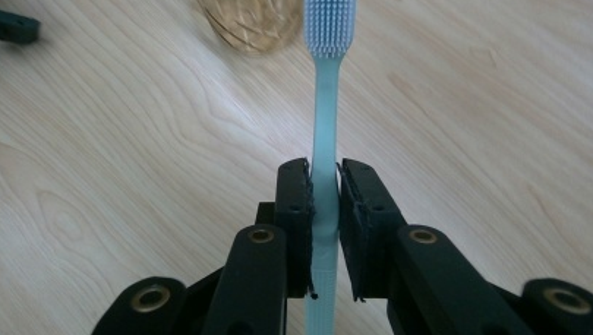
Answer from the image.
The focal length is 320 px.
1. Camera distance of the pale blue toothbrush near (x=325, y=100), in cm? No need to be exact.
Depth: 9 centimetres.
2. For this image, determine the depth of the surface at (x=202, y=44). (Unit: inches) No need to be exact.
The depth is 9 inches.
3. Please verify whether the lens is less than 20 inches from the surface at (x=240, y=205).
Yes
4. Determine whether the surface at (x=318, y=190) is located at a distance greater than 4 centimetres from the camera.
Yes
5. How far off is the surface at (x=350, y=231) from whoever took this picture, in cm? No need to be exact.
I'd estimate 9 centimetres.
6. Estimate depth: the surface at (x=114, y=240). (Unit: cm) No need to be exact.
It's about 21 centimetres away.
